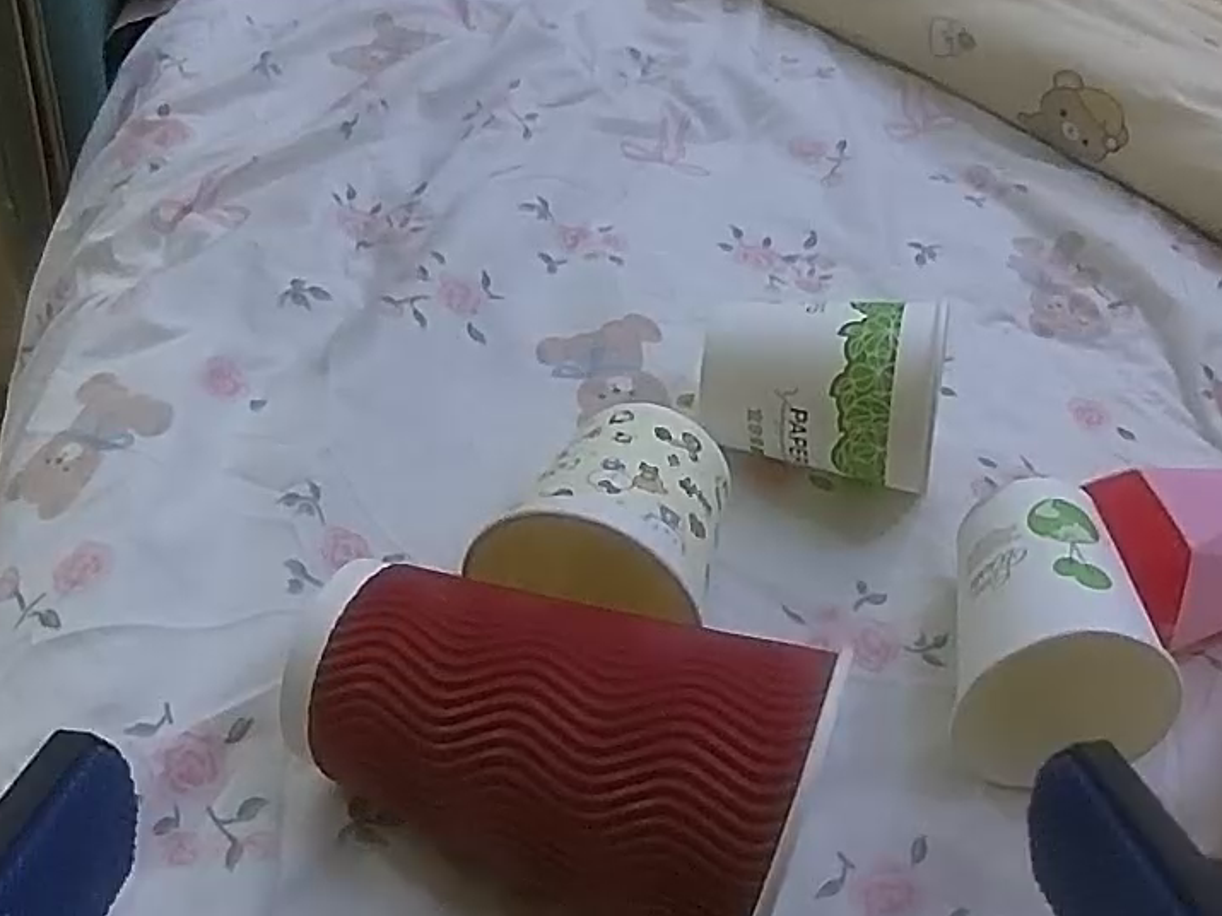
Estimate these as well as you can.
object width the red ribbed cup: 7 cm
the red ribbed cup range from camera: 22 cm
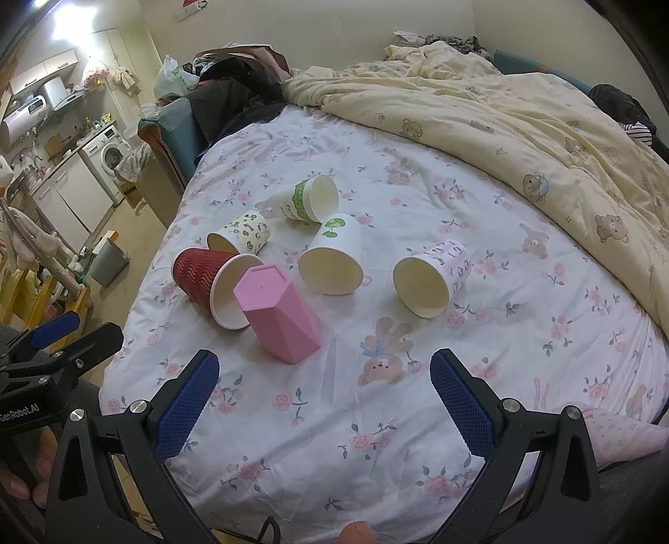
object width the pink cup at (x=287, y=327): 5 cm
the floral sheet at (x=317, y=446) range from camera: 19 cm
